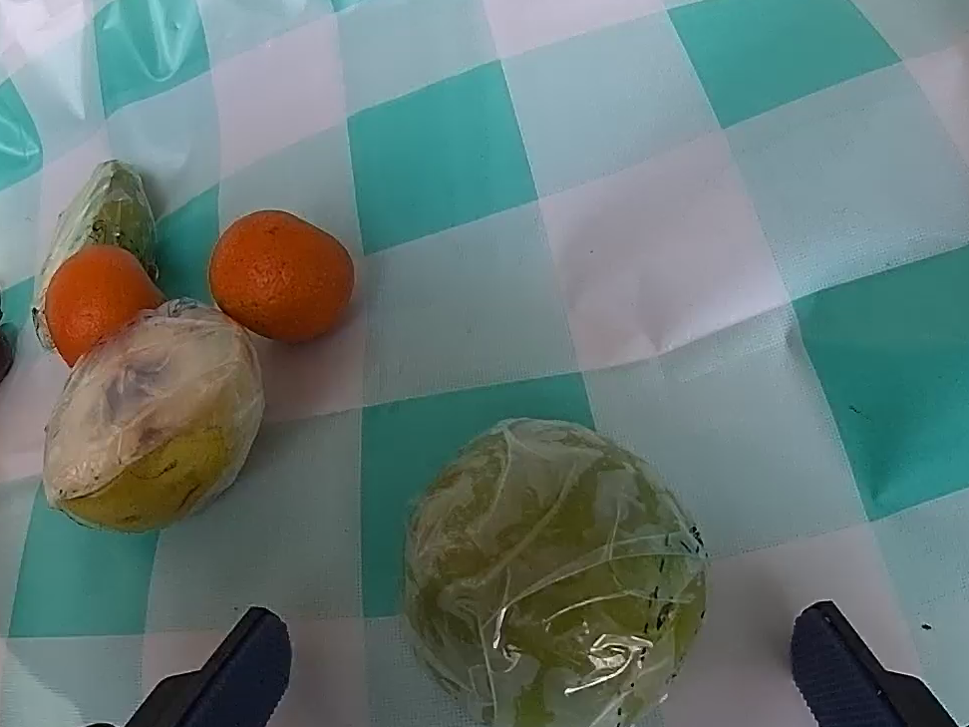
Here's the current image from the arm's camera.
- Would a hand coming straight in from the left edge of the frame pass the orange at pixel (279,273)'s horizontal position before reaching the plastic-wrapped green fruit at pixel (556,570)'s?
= yes
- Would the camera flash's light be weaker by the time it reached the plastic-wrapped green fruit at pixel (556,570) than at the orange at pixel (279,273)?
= no
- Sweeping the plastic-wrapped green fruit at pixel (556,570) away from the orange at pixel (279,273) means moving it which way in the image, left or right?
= right
